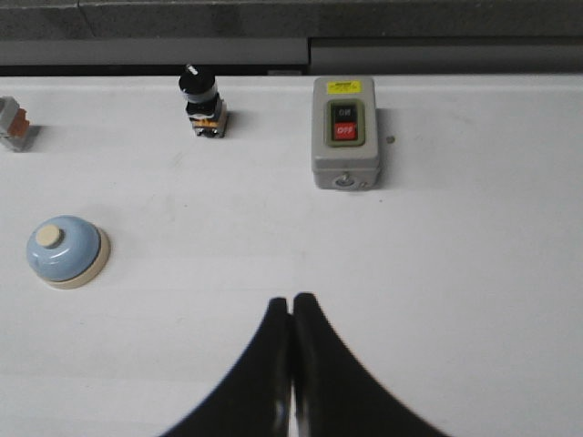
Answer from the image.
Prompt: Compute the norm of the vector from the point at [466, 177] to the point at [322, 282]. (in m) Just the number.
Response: 0.17

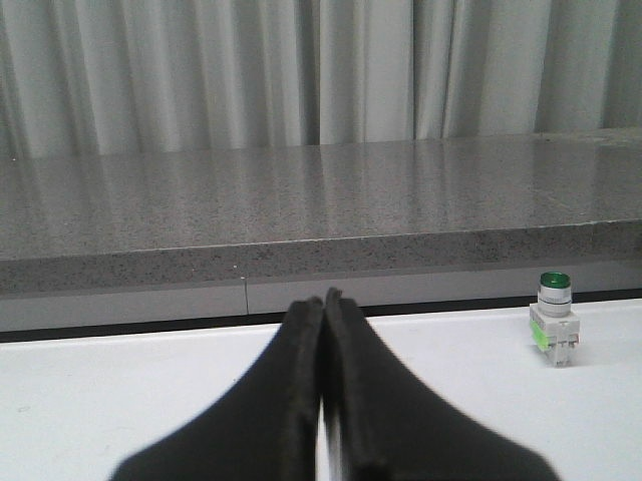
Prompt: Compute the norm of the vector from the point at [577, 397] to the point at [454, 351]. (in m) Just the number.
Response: 0.11

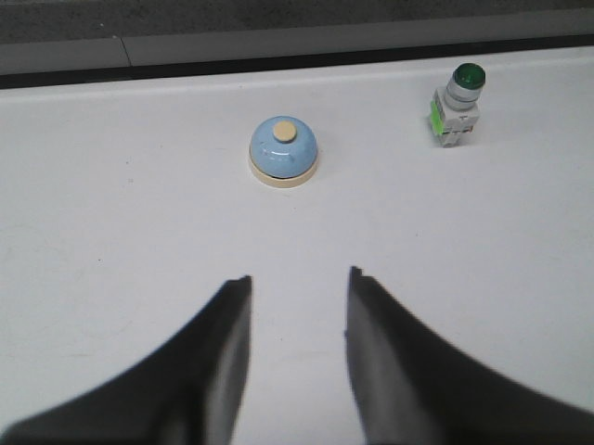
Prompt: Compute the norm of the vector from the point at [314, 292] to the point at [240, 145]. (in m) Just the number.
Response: 0.15

